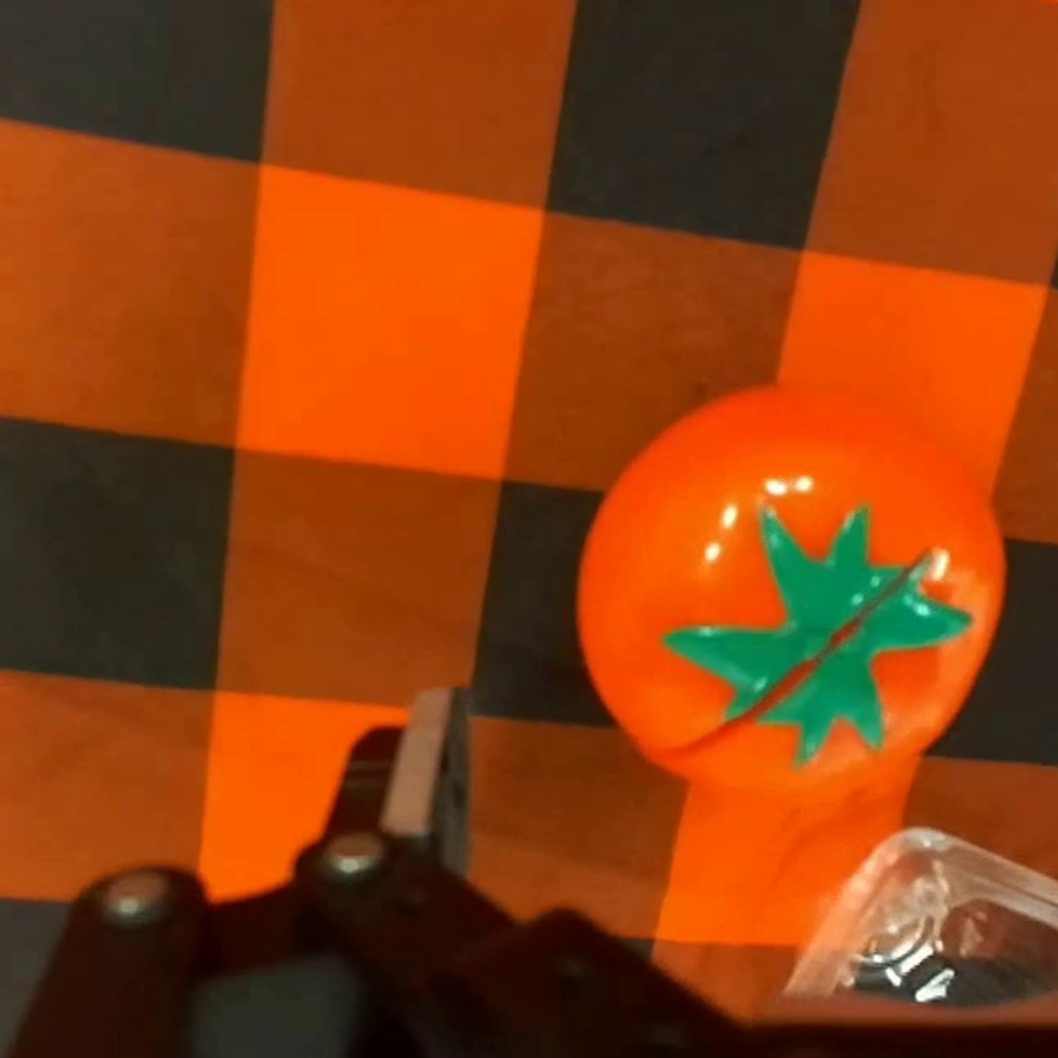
How wide is the plastic tomato, so I know how far to open the claw? A rough figure will do. Say it as you would aloud.
Six centimetres
From the camera, how far is the plastic tomato? A rough figure will do. Say it as you would aloud.
Sixteen centimetres
